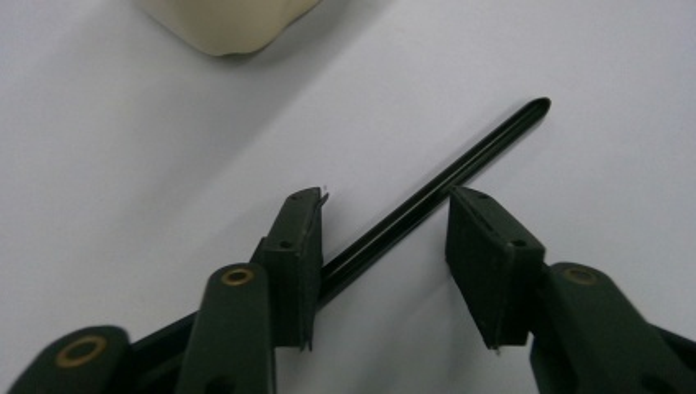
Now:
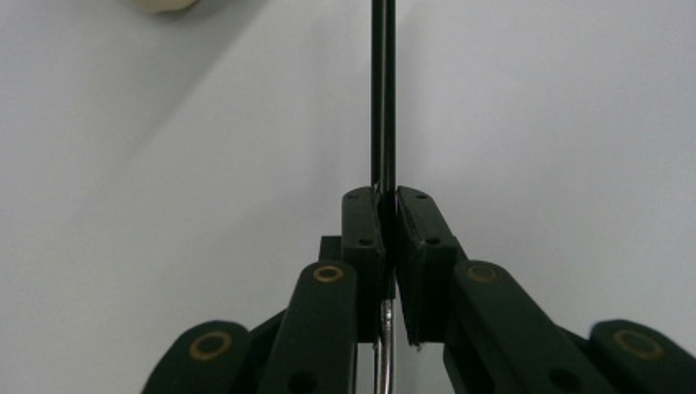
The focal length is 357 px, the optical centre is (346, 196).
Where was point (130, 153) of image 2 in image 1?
[169, 208]
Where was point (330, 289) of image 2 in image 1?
on the gripper
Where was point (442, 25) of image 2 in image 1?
[536, 85]
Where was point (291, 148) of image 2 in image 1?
[367, 213]
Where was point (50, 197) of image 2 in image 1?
[61, 258]
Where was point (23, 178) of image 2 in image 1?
[33, 232]
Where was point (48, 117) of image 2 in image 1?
[77, 161]
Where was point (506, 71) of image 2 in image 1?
[614, 137]
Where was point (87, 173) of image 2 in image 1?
[113, 230]
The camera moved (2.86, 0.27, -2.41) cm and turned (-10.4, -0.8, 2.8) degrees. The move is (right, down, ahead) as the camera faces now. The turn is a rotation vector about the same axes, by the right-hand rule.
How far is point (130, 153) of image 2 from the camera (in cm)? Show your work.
Same point in image 1: (169, 208)
Lens distortion: small
With the camera's turn undone = (169, 208) rotated by (10.4, 0.8, -2.8) degrees = (173, 152)
Shift in x = 173 - 130 = 43 px
Pixels from centre = 173 - 346 = -173 px
Depth = (focal length * move right - pixels from centre * move ahead) / shift = (357 * 2.86 - (-173) * (-2.41)) / 43 = (1021.02 - 416.93) / 43 = 604.09 / 43 = 14.0 cm
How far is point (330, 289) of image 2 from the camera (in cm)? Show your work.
Same point in image 1: it moves with the camera, so can't triangulate
Depth by eye ~ 6.6 cm
